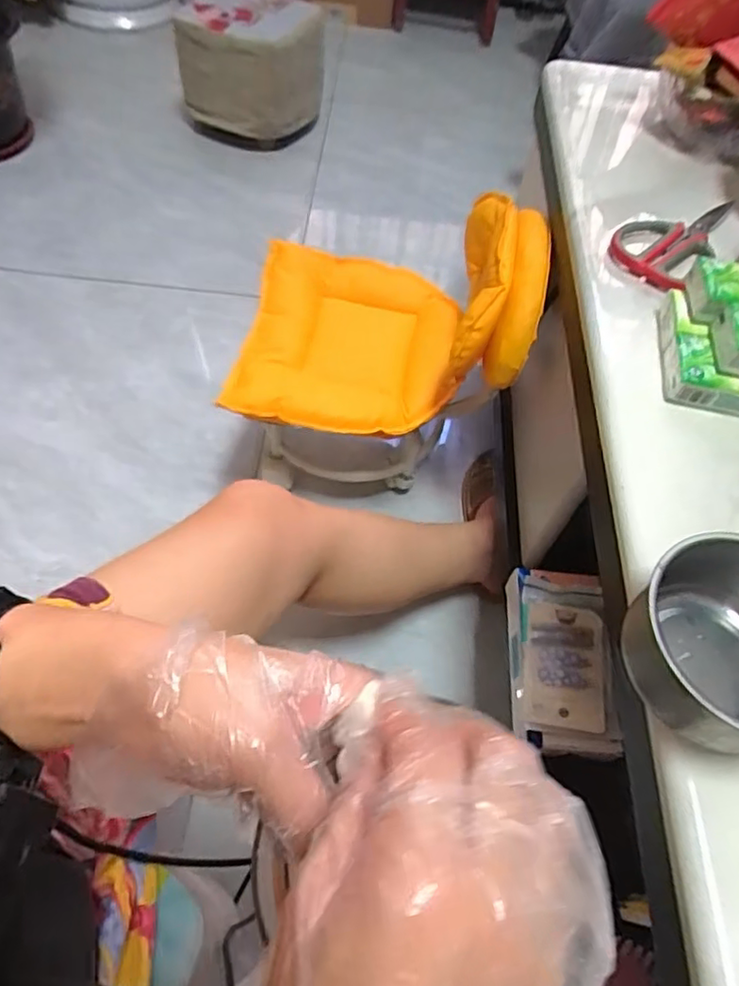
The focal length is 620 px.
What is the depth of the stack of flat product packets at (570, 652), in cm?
61.3
